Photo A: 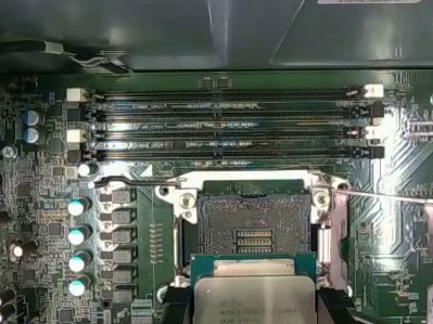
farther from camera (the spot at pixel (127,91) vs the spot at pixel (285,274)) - The spot at pixel (127,91).
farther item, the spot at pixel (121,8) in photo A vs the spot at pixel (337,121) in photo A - The spot at pixel (337,121) in photo A.
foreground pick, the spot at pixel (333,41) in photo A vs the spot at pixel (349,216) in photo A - The spot at pixel (333,41) in photo A.
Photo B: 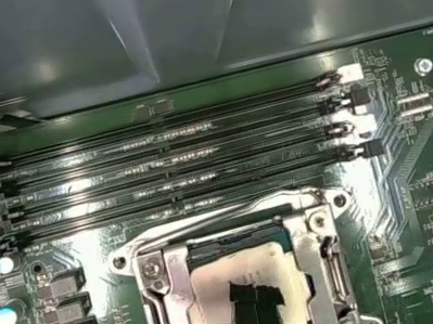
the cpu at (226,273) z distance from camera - 17.5 cm.
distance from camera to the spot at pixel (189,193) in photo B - 18.1 cm.
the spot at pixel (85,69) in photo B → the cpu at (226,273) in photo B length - 9.5 cm.
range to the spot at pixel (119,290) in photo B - 18.1 cm.
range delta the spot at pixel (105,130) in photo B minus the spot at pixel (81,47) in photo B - 6.3 cm.
